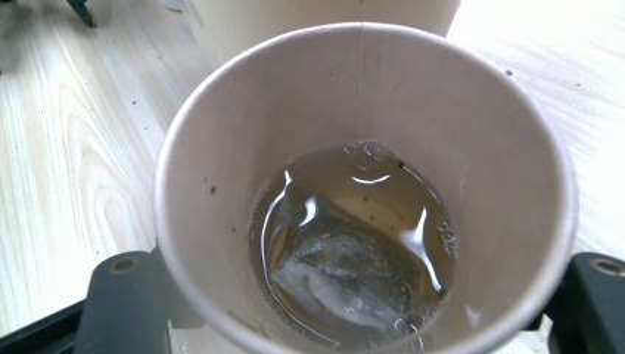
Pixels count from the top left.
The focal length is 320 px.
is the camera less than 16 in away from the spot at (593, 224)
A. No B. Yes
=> B.
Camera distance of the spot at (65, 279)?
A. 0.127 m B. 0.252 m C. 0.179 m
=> C.
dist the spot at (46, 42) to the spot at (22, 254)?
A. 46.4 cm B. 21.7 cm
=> B.
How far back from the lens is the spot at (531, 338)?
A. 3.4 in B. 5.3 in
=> B.
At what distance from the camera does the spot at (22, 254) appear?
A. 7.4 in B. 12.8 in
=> A.
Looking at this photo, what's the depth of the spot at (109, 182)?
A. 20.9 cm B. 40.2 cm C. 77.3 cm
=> A.
